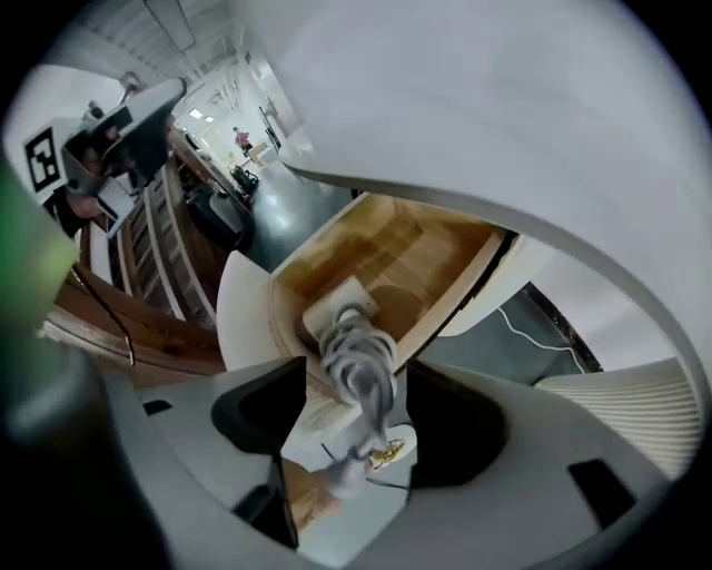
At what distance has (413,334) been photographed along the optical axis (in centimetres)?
15.5

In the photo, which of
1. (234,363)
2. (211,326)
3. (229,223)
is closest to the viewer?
(234,363)

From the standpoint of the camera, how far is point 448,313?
0.491 feet

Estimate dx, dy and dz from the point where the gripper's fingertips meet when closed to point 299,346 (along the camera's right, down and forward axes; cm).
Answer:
(-6.7, 3.4, 10.5)

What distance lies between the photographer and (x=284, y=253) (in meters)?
1.404

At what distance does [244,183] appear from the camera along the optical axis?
228.7 cm

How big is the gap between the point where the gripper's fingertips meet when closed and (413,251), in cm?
26.4

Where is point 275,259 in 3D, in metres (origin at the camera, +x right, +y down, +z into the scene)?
(-0.704, -0.198, 1.401)

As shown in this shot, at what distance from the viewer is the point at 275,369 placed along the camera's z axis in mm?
66

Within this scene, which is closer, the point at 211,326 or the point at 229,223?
the point at 211,326

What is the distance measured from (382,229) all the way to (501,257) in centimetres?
22.7

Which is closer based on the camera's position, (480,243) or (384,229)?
(480,243)

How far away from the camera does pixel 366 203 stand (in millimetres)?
283

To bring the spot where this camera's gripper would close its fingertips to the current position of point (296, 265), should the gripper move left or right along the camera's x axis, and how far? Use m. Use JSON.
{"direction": "left", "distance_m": 0.093}

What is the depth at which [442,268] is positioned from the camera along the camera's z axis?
10.87 inches

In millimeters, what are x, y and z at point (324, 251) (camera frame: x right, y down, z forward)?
(-55, -56, 296)

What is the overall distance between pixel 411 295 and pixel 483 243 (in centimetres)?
14.3

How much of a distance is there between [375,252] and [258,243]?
166.9 cm

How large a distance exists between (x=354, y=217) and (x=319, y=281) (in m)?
0.141

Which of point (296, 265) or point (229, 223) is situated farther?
point (229, 223)

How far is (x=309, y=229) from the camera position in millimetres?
1452

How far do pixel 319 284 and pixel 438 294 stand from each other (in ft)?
0.745

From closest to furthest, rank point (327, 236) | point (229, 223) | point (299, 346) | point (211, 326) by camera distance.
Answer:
point (299, 346) → point (327, 236) → point (211, 326) → point (229, 223)

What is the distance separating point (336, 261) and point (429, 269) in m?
0.177

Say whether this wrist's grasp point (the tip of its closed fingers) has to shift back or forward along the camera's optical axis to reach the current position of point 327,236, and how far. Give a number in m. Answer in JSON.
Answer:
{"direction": "forward", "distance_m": 0.175}

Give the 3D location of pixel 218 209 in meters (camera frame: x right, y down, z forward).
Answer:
(-1.231, -0.655, 1.206)

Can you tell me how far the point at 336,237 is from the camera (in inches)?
11.57
